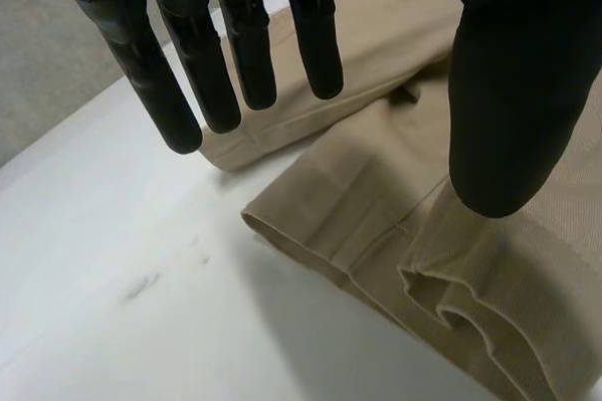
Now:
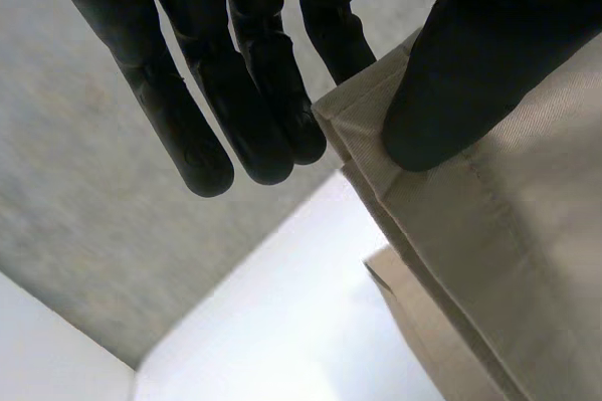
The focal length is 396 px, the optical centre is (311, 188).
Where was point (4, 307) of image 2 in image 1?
out of view
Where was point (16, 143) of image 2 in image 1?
out of view
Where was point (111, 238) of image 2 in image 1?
out of view
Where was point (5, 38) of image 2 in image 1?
out of view
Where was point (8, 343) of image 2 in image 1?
out of view
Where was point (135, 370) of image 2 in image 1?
out of view
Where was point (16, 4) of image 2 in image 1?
out of view
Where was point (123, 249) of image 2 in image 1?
out of view
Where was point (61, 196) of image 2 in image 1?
out of view
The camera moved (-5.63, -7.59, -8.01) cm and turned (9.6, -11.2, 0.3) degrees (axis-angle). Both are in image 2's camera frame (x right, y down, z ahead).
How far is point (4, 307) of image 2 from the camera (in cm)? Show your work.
Match in image 1: out of view, so can't triangulate
Depth by eye ≈ 61.6 cm
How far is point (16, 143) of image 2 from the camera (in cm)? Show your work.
Match in image 1: out of view, so can't triangulate
Depth by eye ≈ 65.2 cm
